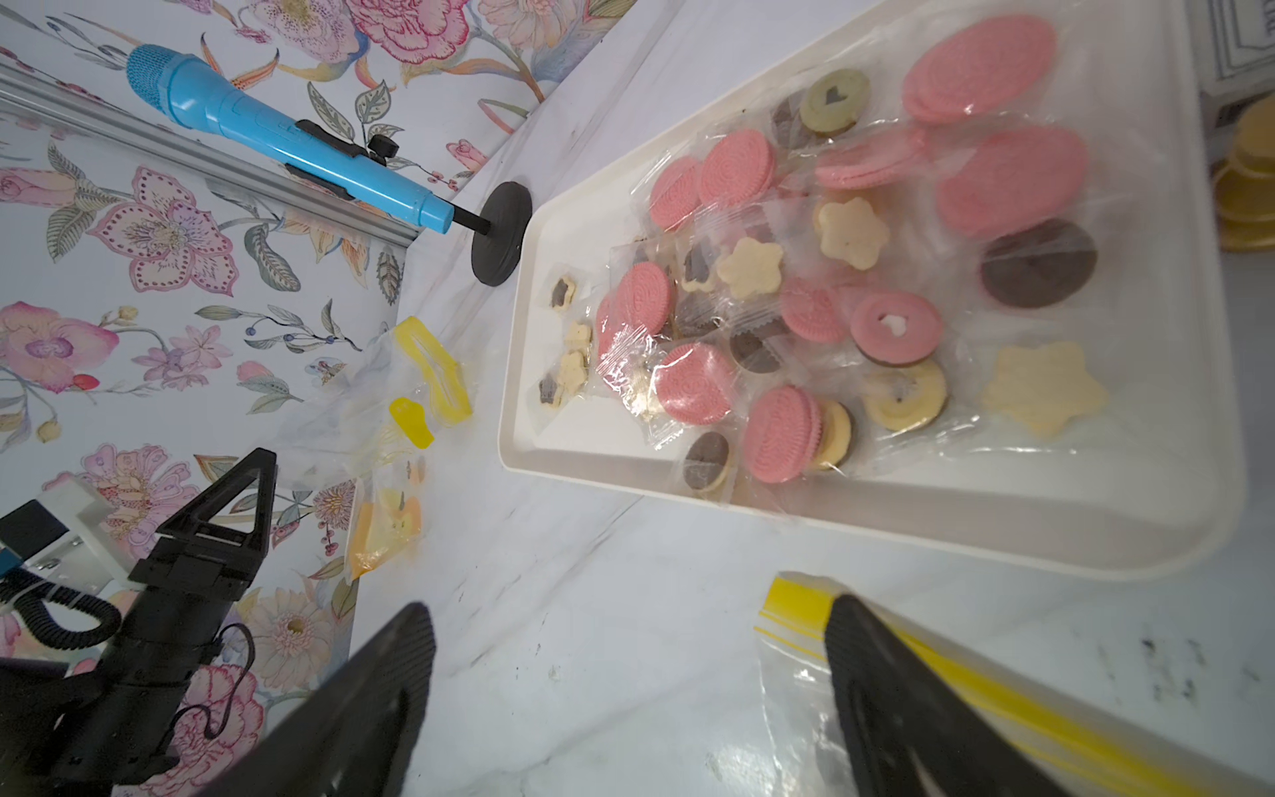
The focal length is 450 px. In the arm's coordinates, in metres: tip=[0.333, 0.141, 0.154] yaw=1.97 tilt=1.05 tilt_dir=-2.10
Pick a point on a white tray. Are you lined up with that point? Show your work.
White tray: pixel (1096, 513)
Going straight down, the gripper lands at: (868, 587)
Gap right in the image ≈ 0.074 m
Gap up in the image ≈ 0.025 m
Image right, in the arm's axes = (cos(yaw), sin(yaw)) = (cos(1.97), sin(1.97)) = (-0.389, 0.921)
Image up, in the arm's axes = (-sin(yaw), cos(yaw)) = (-0.921, -0.389)
Move = gap right * image right + gap up * image up = 0.074 * (-0.389, 0.921) + 0.025 * (-0.921, -0.389) = (-0.052, 0.058) m
Target = tip + move = (0.333, 0.141) + (-0.052, 0.058) = (0.281, 0.199) m
Length of the move = sqrt((-0.052)^2 + 0.058^2) = 0.078 m
Lined up (within 0.02 m)? 0.078 >= 0.02, so no
